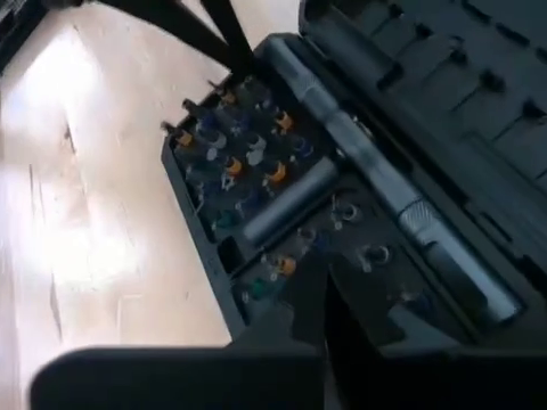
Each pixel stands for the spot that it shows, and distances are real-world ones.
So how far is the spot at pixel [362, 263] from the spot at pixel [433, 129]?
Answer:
I get 5.0 centimeters.
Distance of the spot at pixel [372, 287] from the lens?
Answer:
Around 7.7 centimeters.
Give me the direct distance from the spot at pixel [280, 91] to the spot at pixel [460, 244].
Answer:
9.8 centimeters or so.
